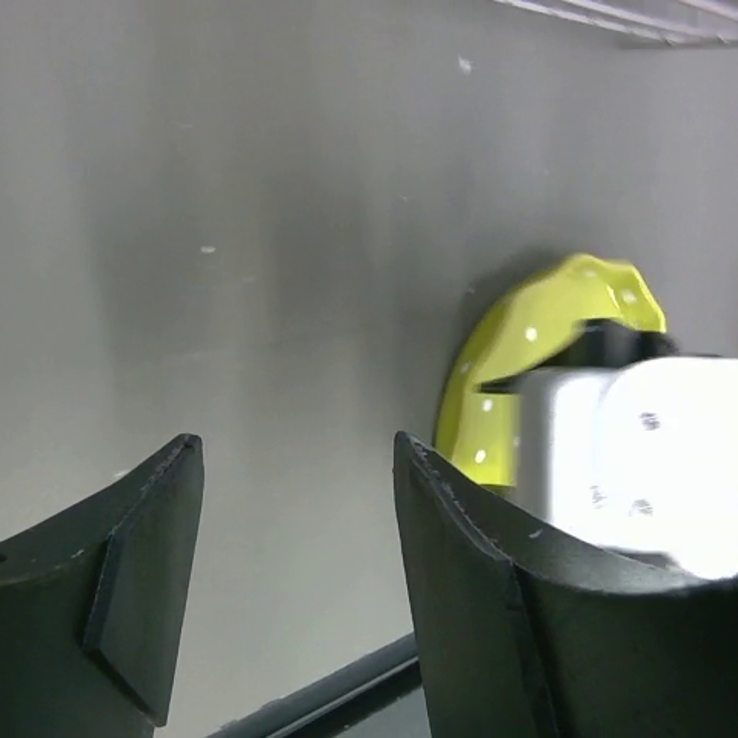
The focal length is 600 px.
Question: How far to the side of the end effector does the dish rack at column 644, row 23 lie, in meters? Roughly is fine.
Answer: right by 0.20 m

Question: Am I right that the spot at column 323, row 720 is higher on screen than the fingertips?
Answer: no

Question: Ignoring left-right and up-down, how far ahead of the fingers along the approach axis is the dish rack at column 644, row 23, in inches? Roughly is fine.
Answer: about 11 in

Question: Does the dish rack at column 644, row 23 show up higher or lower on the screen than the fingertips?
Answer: higher

